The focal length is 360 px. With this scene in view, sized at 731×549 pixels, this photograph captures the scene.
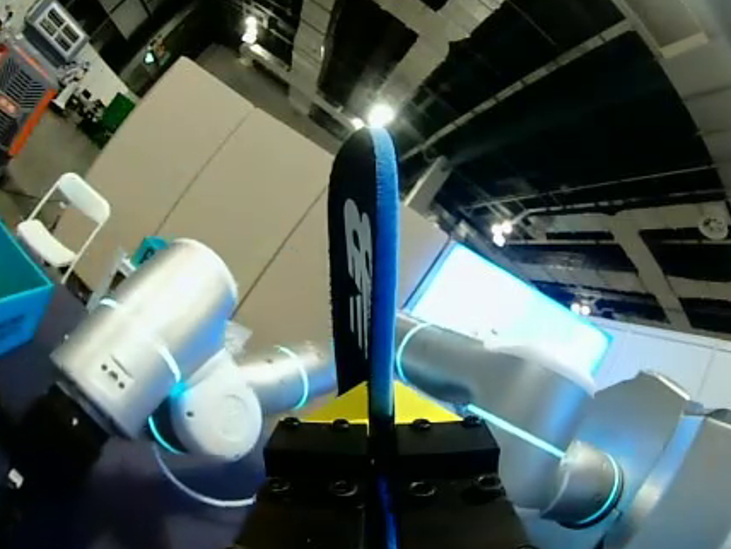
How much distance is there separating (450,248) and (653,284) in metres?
8.30

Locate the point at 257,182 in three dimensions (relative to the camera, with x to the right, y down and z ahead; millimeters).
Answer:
(-681, -563, 2128)

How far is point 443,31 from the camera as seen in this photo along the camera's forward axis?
17.542ft

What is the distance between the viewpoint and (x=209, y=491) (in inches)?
22.36

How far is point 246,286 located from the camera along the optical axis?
2071 millimetres

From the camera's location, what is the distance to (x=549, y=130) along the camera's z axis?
236.52 inches

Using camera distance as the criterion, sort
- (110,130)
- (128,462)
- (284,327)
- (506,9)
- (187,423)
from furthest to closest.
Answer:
1. (110,130)
2. (506,9)
3. (284,327)
4. (128,462)
5. (187,423)

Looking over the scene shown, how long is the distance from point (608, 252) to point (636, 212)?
5.776 feet

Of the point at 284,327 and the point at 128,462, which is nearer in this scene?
the point at 128,462

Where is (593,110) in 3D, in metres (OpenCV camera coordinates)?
(4.027, -2.843, 4.977)

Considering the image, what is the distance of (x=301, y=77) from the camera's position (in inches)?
335.83

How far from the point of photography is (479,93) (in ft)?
20.79

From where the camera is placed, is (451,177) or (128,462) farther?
(451,177)

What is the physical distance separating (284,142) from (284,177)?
0.23 meters

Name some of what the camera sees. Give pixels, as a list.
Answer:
- insole [364, 271]

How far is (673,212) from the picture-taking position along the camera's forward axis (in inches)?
203.99

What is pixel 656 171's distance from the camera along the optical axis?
492.5 cm

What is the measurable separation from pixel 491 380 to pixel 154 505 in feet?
1.84
